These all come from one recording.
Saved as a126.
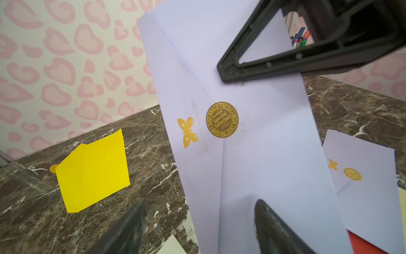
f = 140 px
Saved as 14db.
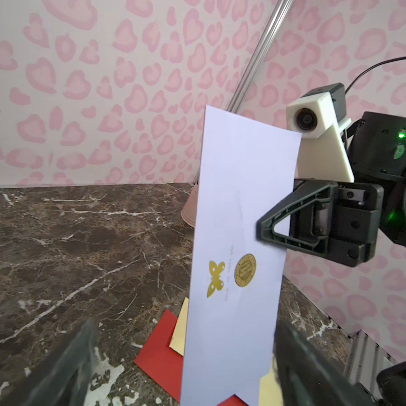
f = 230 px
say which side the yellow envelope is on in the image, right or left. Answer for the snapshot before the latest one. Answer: Left
